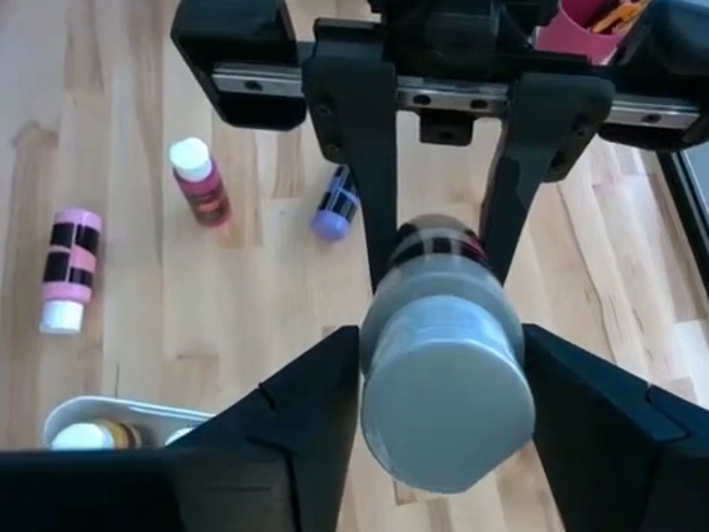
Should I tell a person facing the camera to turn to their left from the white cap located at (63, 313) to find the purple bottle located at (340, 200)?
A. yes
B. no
A
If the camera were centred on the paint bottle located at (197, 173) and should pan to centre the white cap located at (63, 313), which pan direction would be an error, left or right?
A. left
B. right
B
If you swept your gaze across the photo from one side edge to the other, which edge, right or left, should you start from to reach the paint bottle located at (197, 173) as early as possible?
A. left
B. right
A
